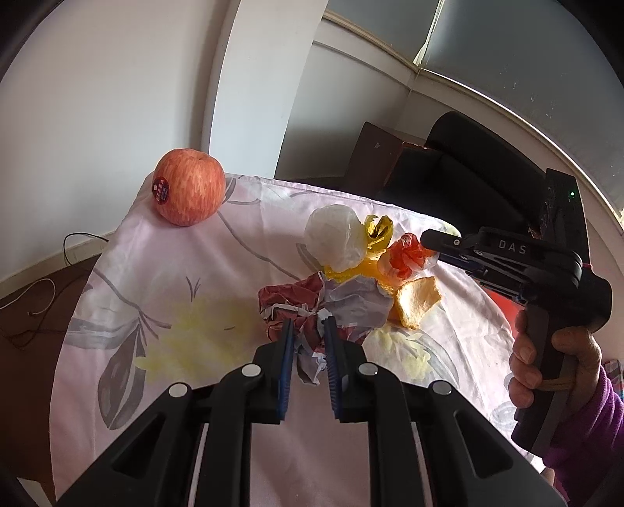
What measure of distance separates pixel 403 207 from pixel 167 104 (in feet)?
2.777

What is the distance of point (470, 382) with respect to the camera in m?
0.190

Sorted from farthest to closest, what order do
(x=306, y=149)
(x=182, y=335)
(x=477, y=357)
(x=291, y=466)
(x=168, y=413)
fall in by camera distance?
(x=306, y=149), (x=477, y=357), (x=182, y=335), (x=291, y=466), (x=168, y=413)

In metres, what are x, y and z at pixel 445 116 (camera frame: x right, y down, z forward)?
(0.731, -0.794, 0.957)

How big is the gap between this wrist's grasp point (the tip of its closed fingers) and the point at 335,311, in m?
0.022

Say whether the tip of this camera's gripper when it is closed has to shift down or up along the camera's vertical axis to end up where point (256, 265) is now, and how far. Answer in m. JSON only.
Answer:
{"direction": "up", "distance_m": 0.034}

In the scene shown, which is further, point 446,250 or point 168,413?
point 446,250

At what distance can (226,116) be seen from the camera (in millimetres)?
585

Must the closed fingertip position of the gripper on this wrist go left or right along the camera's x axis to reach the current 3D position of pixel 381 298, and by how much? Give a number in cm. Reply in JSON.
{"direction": "right", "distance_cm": 4.4}

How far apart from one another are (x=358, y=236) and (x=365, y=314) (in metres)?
0.079

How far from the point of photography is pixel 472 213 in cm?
93.5

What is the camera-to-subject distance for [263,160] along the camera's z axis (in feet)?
2.597

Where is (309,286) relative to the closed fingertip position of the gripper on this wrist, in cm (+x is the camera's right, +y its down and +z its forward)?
(0.0, -2.0, 3.4)

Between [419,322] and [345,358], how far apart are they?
183mm

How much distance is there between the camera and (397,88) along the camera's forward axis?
1131 mm

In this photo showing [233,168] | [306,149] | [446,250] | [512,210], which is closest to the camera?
[446,250]

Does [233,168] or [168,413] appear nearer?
[168,413]

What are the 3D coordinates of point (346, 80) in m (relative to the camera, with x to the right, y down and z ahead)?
(0.184, -0.921, 0.934)

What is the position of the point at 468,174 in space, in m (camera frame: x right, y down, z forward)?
(0.781, -0.444, 0.931)

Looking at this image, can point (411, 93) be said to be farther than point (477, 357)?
Yes

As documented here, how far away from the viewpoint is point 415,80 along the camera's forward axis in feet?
3.594

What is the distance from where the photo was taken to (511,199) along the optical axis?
0.821m

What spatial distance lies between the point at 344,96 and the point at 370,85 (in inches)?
7.73

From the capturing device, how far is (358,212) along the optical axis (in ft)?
1.092

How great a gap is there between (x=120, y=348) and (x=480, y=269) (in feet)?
1.016

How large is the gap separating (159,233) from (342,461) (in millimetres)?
256

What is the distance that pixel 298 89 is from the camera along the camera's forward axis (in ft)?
2.808
